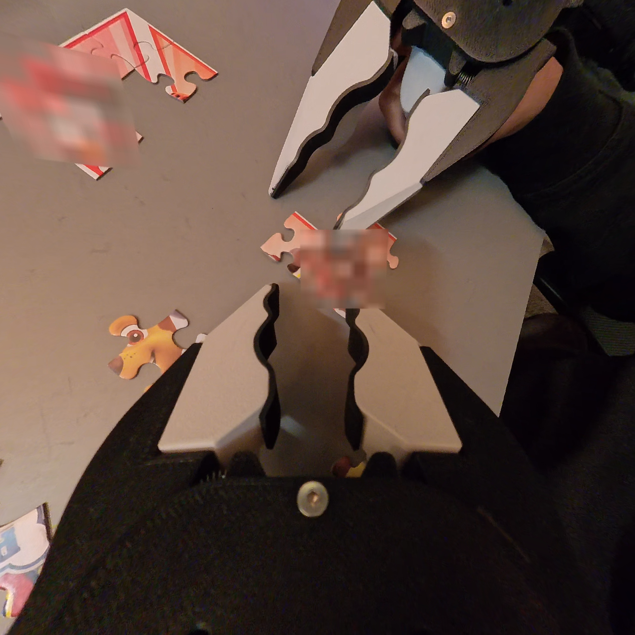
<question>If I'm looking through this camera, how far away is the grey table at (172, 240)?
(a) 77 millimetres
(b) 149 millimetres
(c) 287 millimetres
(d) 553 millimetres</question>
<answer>b</answer>
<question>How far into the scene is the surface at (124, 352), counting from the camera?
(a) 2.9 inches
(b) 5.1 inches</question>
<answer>b</answer>
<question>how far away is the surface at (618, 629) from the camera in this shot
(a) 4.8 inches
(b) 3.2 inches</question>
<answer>a</answer>
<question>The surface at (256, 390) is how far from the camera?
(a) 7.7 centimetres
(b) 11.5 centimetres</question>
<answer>a</answer>
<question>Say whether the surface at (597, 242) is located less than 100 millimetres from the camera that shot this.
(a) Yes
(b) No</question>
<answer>b</answer>
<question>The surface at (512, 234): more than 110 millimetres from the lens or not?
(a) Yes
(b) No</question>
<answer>a</answer>
